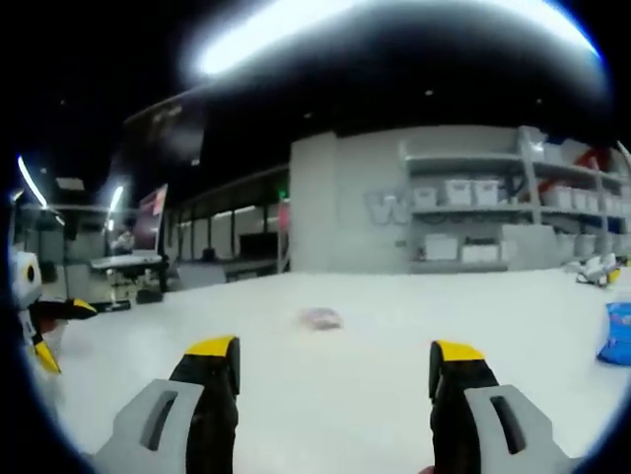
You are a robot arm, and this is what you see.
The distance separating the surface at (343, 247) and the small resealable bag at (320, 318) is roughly 110 centimetres.
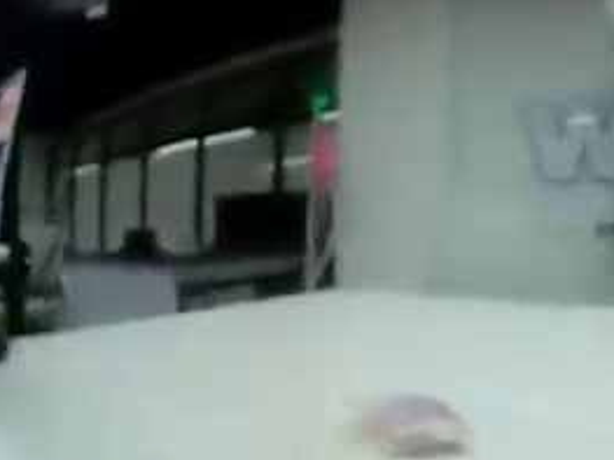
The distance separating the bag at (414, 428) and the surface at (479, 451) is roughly 5 centimetres.
